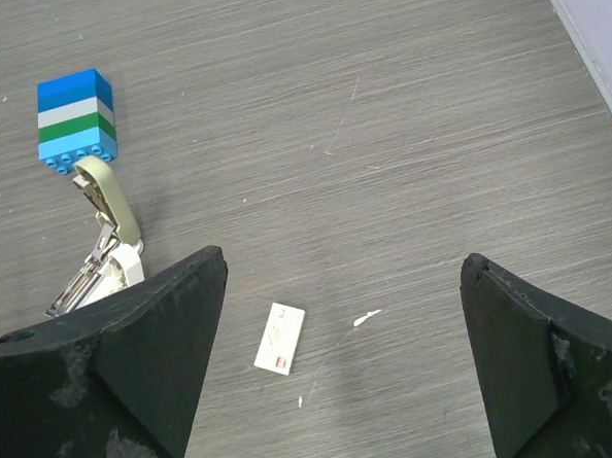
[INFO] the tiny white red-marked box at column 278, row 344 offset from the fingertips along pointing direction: 2.7 inches.
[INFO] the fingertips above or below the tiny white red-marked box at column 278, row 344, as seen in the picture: Above.
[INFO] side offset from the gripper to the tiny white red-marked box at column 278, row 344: Left by 2.2 inches.
